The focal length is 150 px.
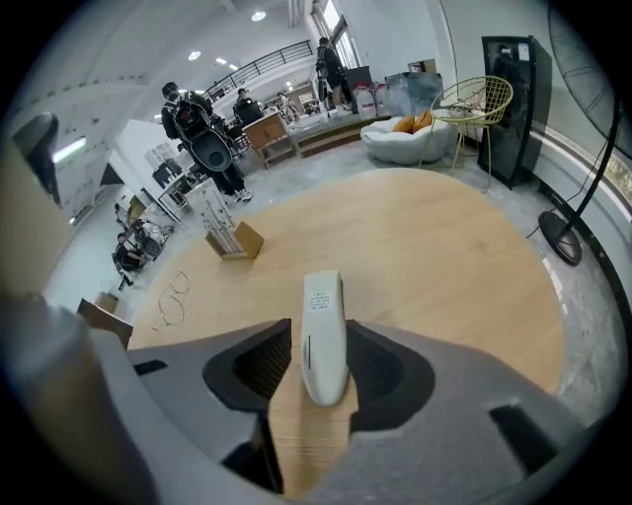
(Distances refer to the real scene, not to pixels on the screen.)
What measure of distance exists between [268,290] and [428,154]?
1.37 m

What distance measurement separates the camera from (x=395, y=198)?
0.23 meters

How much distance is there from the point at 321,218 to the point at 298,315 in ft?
0.54

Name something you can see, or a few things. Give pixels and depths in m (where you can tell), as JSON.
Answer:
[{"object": "bench", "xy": [453, 265], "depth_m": 0.137}, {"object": "white remote-like stick", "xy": [323, 335]}]

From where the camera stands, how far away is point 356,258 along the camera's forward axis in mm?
188

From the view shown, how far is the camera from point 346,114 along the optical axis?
2.30 m

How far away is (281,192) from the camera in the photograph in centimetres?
149.9

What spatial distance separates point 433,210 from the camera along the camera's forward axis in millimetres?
190

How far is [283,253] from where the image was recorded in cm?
23.7

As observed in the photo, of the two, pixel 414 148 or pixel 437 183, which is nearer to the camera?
pixel 437 183

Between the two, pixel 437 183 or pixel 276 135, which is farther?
pixel 276 135

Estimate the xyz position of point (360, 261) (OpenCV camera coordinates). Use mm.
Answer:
(54, 18, 184)

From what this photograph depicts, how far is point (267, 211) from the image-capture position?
342 mm

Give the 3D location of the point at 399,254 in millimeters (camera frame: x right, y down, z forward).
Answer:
(101, 9, 171)

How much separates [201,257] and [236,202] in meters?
1.82

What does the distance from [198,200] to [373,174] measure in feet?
1.14

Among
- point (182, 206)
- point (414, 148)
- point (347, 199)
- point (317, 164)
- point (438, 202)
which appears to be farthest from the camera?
point (182, 206)

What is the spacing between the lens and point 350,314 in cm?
15.1
